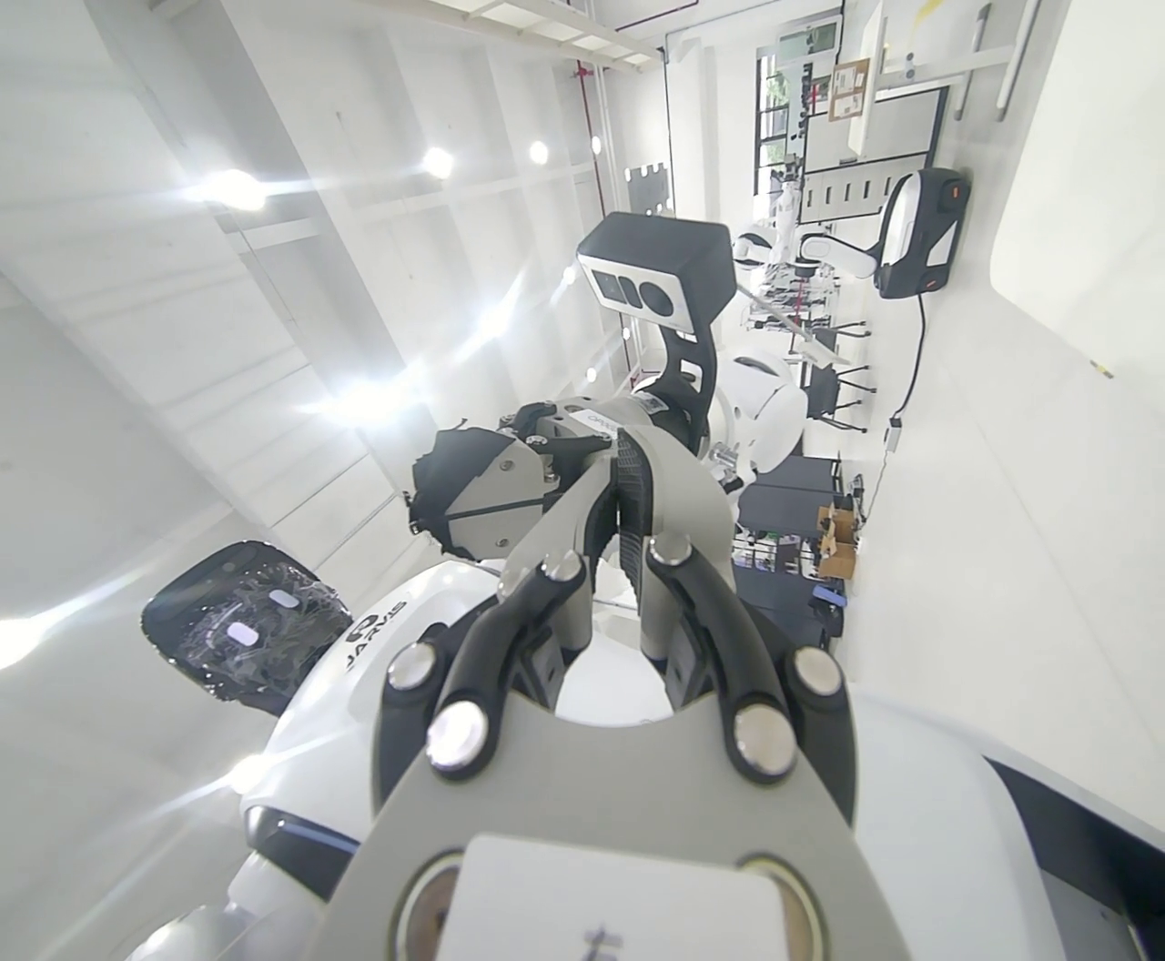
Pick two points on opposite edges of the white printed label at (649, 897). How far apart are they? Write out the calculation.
True size ≈ 3.7 cm
Opposite edges: (454, 897), (779, 897)
Size in the image = 779 - 454 = 325 px
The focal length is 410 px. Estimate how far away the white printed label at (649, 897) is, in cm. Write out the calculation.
Depth = focal length * true size / size in the image = 410 * 3.7 / 325 = 4.7 cm
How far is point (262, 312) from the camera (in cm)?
364.8
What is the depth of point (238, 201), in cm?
353.5
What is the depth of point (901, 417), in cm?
302.9
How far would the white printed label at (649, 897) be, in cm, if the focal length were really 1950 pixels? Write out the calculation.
Depth = focal length * true size / size in the image = 1950 * 3.7 / 325 = 22.2 cm
